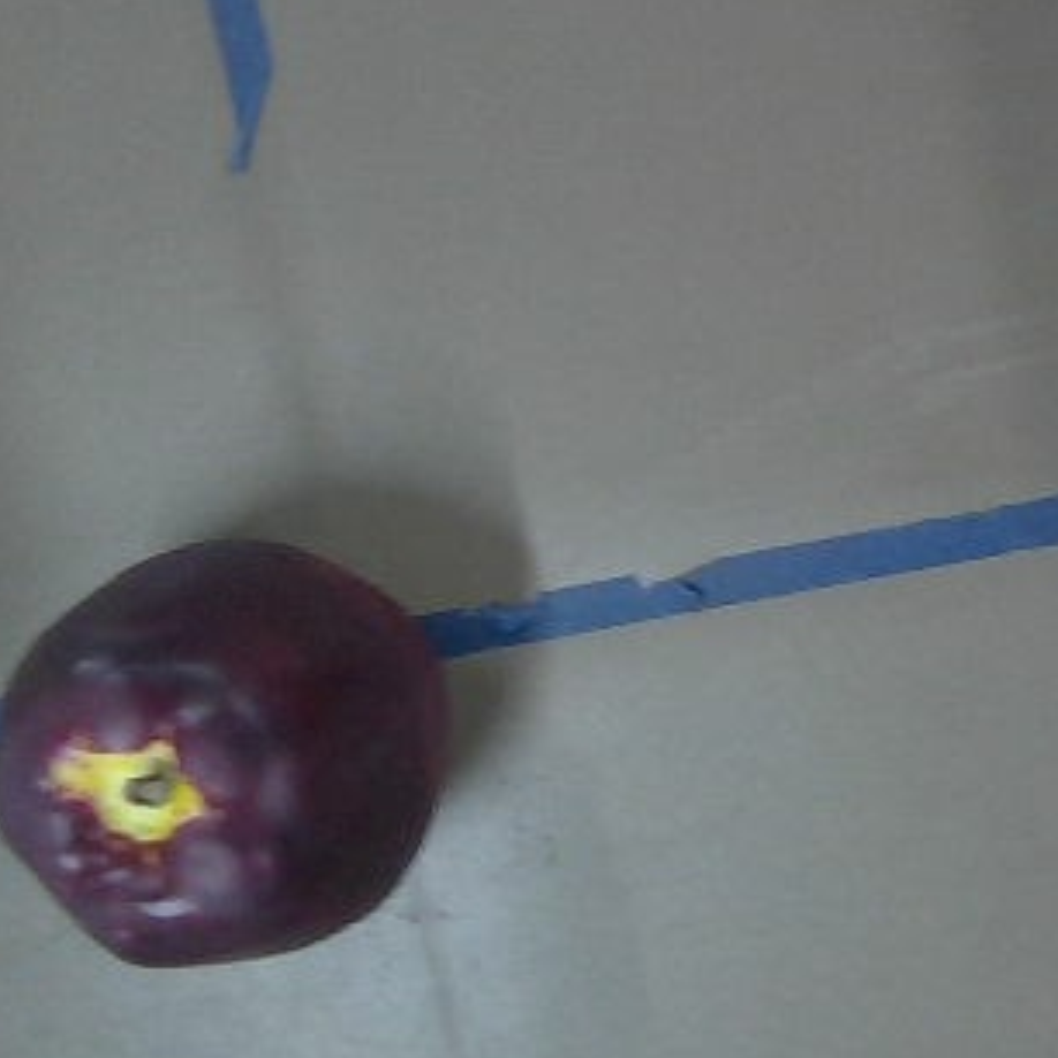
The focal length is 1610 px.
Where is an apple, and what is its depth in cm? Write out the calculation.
Position in the image: (223, 731)
Edges: (68, 911), (383, 596)
Span in the image = √((383 − 68)² + (911 − 596)²) = 445 px
Real span ≈ 7.6 cm
Distance = focal length × real span / span in the image = 1610 × 7.6 / 445 = 27.5 cm
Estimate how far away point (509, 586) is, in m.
0.330
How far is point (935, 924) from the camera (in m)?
0.339
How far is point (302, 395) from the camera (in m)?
0.324
